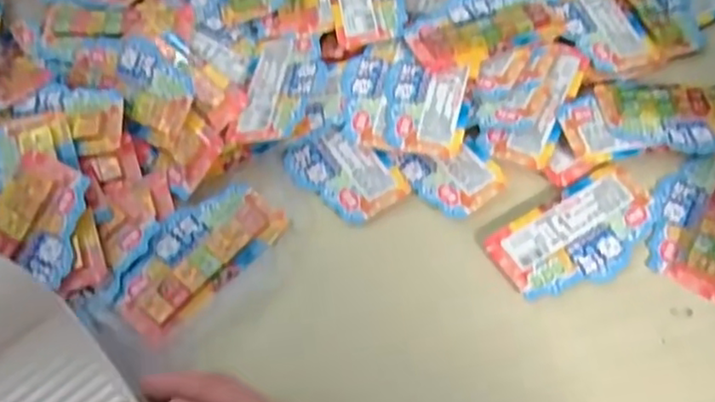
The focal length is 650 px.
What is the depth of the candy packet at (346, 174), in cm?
56.6
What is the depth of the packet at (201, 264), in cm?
53.0
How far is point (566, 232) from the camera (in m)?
0.533
